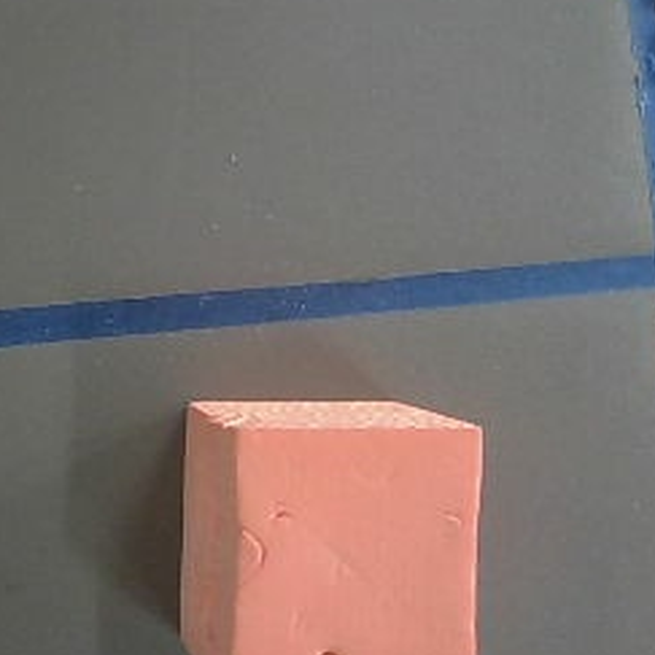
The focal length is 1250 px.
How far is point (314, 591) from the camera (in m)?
0.278
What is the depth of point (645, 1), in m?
0.370
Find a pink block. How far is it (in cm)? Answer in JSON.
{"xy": [327, 513], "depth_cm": 28.0}
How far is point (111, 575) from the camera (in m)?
0.329
